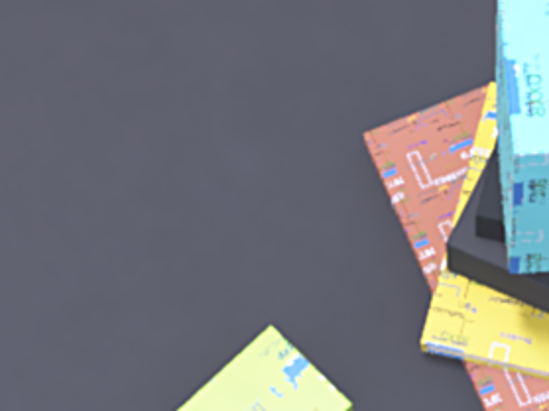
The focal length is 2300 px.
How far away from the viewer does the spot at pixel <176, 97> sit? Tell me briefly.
The spot at pixel <176, 97> sits 1.46 m from the camera.
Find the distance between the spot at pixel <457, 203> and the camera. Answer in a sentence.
Relative to the camera, the spot at pixel <457, 203> sits at a depth of 1.41 m.
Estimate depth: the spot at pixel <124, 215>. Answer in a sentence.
Looking through the camera, the spot at pixel <124, 215> is about 1.43 m away.
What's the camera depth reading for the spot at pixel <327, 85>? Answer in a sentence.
The estimated depth of the spot at pixel <327, 85> from the camera is 1.46 m.
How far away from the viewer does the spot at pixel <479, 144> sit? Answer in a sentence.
By my estimate, the spot at pixel <479, 144> is 1.40 m from the camera.
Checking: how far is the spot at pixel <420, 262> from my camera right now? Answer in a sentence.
Relative to the camera, the spot at pixel <420, 262> sits at a depth of 1.40 m.
